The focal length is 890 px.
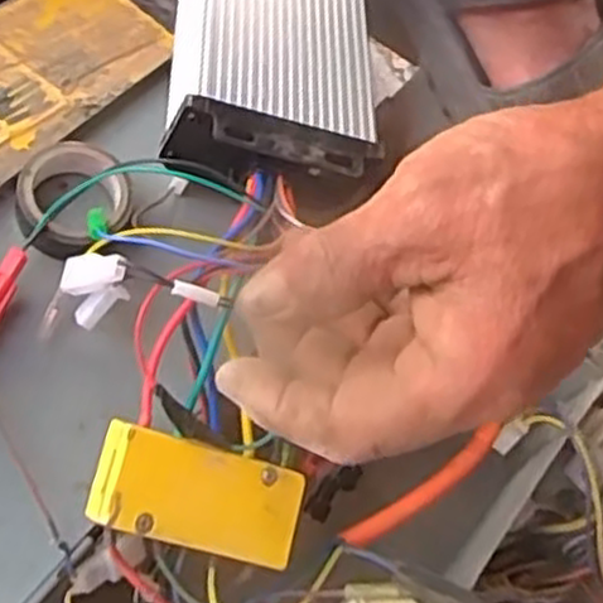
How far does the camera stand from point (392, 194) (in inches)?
9.72

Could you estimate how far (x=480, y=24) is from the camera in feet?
1.536

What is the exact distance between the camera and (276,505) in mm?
356

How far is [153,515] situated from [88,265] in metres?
0.094

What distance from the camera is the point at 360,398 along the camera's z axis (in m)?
0.263

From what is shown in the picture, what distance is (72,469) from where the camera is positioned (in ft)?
1.135

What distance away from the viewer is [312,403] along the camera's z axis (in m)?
0.271

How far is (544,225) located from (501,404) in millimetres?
50

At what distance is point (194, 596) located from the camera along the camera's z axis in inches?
13.69

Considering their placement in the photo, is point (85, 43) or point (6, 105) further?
point (85, 43)

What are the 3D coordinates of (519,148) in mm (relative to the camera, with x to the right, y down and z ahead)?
(56, -41, 240)

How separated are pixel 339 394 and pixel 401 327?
0.164 feet

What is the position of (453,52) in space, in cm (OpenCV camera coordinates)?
(8.0, -13.2, 47.3)

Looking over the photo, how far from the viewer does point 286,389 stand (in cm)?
27.7

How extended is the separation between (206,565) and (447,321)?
6.24 inches

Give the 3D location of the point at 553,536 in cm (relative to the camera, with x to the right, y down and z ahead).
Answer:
(11.2, 10.5, 44.8)

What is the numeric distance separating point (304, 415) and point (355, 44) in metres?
0.214

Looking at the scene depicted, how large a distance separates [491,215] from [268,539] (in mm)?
172

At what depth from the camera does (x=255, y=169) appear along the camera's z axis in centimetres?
36.7
